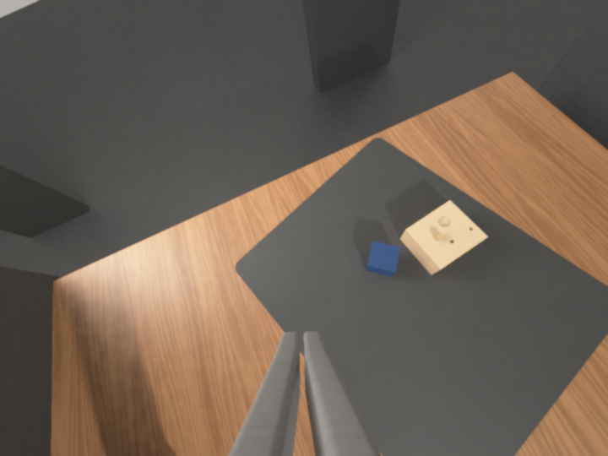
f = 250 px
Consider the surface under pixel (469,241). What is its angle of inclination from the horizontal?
0 degrees
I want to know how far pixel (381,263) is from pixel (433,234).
3 inches
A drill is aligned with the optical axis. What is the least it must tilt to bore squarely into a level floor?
23 degrees
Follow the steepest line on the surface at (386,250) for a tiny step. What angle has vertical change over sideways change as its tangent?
0 degrees
